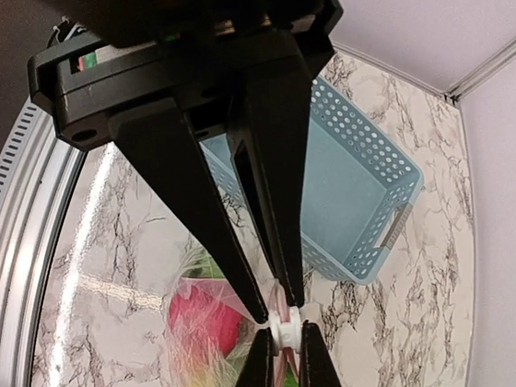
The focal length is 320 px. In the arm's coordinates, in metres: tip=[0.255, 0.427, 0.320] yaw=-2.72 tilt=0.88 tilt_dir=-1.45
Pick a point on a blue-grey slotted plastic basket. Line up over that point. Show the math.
Blue-grey slotted plastic basket: pixel (362, 184)
Going straight down, the gripper lands at: (279, 340)
Offset right in the picture ~ 0.254 m
Offset up in the picture ~ 0.191 m
Picture right, in the arm's axes = (cos(yaw), sin(yaw)) = (cos(-2.72), sin(-2.72)) = (-0.912, -0.409)
Picture up, in the arm's axes = (-sin(yaw), cos(yaw)) = (0.409, -0.912)
Move = offset right * picture right + offset up * picture up = 0.254 * (-0.912, -0.409) + 0.191 * (0.409, -0.912) = (-0.154, -0.278) m
Target = tip + move = (0.255, 0.427) + (-0.154, -0.278) = (0.101, 0.149) m
Length of the move = sqrt((-0.154)**2 + (-0.278)**2) = 0.318 m
Lined up already (within 0.02 m)? 0.318 >= 0.02, so no
